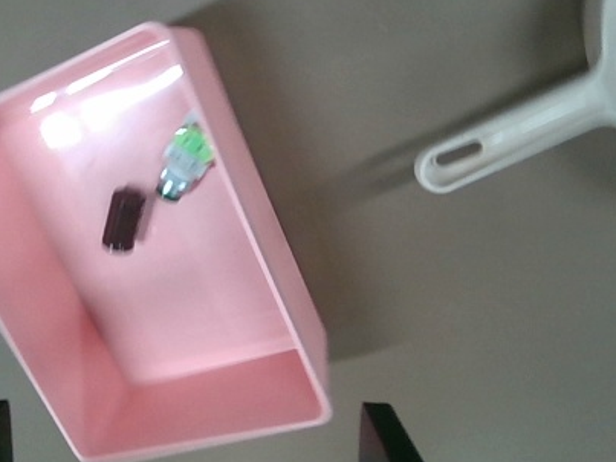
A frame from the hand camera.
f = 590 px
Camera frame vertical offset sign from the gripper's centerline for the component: up
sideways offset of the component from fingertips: left 1.0in
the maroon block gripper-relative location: left 3.1in, up 1.0in, forward 14.1in
